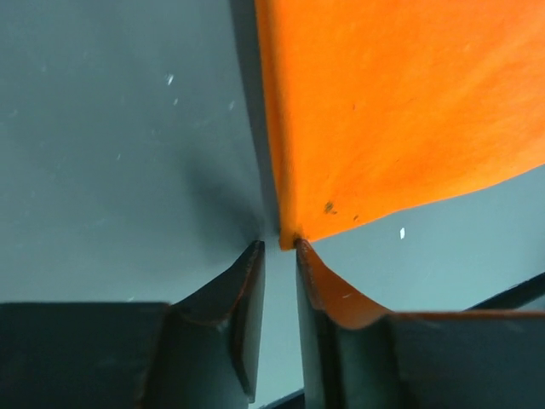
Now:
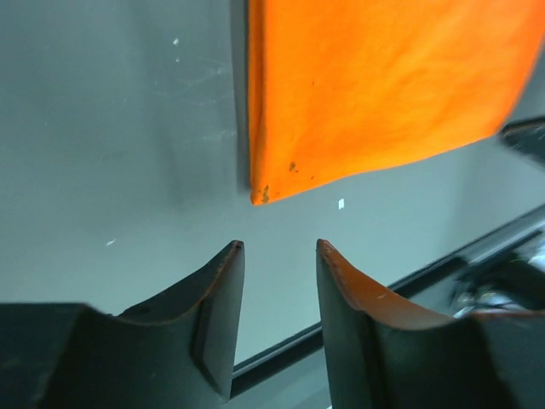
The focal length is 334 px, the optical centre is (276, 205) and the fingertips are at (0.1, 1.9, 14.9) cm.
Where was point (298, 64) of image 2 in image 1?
[329, 88]
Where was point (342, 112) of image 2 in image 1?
[397, 137]
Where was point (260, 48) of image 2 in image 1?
[272, 77]
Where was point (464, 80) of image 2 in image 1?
out of view
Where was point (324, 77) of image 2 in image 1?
[368, 97]
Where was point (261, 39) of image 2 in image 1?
[271, 66]
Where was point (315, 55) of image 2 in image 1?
[353, 73]
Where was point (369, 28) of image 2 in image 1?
[434, 23]
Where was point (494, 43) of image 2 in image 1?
out of view
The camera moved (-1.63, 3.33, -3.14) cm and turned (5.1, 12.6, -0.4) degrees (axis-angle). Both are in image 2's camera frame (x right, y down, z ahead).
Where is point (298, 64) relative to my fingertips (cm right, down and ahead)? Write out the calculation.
In image 1: (329, 88)
Lens distortion: small
With the camera's turn undone = (329, 88) rotated by (-5.1, -12.6, 0.4) degrees = (255, 122)
Parallax in y = 122 - 64 = 58 px
Pixels from centre = 122 - 205 = -83 px
Depth = (focal length * move down - pixels from centre * move ahead) / parallax = (334 * 3.33 - (-83) * (-3.14)) / 58 = (1112.22 - 260.62) / 58 = 851.6 / 58 = 14.7 cm
Right of the camera = (x - centre x) * depth / focal length = (298 - 276) * 14.7 / 334 = 1.0 cm
Down from the camera = (y - centre y) * depth / focal length = (64 - 205) * 14.7 / 334 = -6.2 cm
Offset = (right, down, depth) - fingertips = (1.0, -6.2, 14.7) - (0.1, 1.9, 14.9) = (0.9, -8.1, -0.2) cm
Would the fingertips close on that exact spot? no
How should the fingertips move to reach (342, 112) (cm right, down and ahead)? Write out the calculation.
In image 1: (397, 137)
Lens distortion: small
With the camera's turn undone = (397, 137) rotated by (-5.1, -12.6, 0.4) degrees = (318, 171)
Parallax in y = 171 - 112 = 59 px
Pixels from centre = 171 - 205 = -34 px
Depth = (focal length * move down - pixels from centre * move ahead) / parallax = (334 * 3.33 - (-34) * (-3.14)) / 59 = (1112.22 - 106.76) / 59 = 1005.46 / 59 = 17.0 cm
Right of the camera = (x - centre x) * depth / focal length = (342 - 276) * 17.0 / 334 = 3.4 cm
Down from the camera = (y - centre y) * depth / focal length = (112 - 205) * 17.0 / 334 = -4.7 cm
Offset = (right, down, depth) - fingertips = (3.4, -4.7, 17.0) - (0.1, 1.9, 14.9) = (3.3, -6.6, 2.1) cm
Would the fingertips close on that exact spot? no
